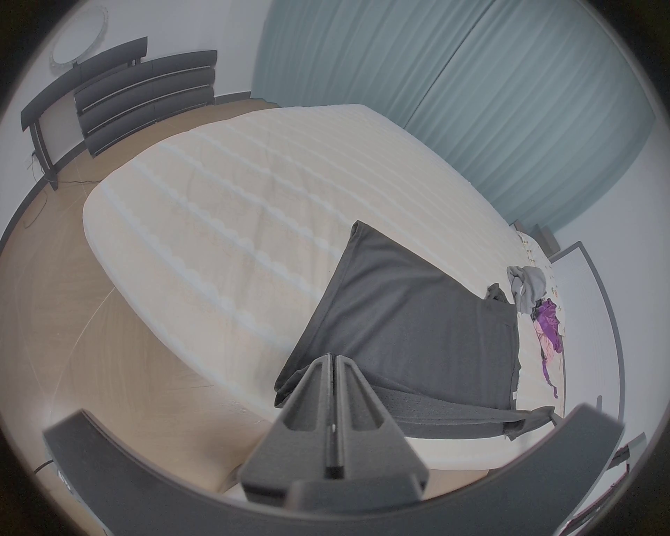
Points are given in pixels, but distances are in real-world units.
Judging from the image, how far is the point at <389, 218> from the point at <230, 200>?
Estimated: 31.0 cm.
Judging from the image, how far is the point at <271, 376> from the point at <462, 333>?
Estimated: 34.8 cm.
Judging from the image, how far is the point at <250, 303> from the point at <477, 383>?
Estimated: 42.8 cm.
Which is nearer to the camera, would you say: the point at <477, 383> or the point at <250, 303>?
The point at <250, 303>, it seems.
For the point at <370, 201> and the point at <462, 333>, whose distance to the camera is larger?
The point at <370, 201> sits farther back.
